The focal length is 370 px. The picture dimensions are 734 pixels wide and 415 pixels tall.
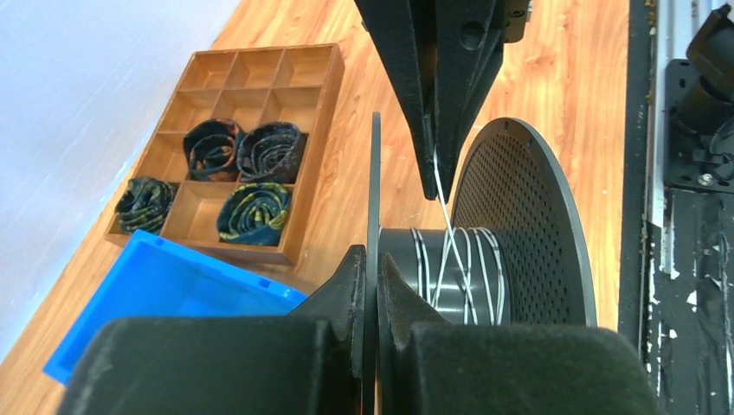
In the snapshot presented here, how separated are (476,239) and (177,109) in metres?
0.587

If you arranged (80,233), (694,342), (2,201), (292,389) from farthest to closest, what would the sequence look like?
(80,233), (2,201), (694,342), (292,389)

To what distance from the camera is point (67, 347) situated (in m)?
0.350

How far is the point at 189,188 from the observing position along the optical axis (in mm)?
512

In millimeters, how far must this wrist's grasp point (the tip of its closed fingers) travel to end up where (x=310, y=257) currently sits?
334

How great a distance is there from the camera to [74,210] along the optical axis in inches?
21.49

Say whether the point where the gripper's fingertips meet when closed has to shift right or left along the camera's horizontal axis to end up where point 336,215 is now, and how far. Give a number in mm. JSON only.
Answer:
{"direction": "left", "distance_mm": 48}

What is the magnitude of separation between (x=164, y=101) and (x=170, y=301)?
38.2 cm

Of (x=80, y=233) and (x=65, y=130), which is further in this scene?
(x=80, y=233)

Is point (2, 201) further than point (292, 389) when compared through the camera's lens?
Yes

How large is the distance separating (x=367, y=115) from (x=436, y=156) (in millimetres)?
418

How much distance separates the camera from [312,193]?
0.509 metres

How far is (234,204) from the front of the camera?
0.465m

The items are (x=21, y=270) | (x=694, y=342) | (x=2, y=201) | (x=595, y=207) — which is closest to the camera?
(x=694, y=342)

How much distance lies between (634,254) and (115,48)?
0.751 m

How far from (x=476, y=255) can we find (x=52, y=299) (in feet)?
2.000

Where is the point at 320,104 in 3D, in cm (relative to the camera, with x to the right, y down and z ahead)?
(-7.4, -15.0, 52.2)

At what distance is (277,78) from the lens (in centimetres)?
57.5

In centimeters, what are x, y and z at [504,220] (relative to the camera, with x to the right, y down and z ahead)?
(6.2, 0.4, 17.8)

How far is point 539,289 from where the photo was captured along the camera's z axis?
0.461 feet

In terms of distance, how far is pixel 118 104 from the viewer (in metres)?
0.576

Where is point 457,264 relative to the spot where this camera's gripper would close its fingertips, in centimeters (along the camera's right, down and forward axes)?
(3.9, 0.6, 2.2)

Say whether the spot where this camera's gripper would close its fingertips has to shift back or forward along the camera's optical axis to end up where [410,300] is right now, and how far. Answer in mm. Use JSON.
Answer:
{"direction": "back", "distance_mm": 57}

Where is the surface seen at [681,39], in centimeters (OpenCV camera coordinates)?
(43.2, -24.1, 51.8)

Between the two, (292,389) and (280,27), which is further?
(280,27)

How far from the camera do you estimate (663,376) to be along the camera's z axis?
0.348 metres

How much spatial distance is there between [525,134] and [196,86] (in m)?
0.628
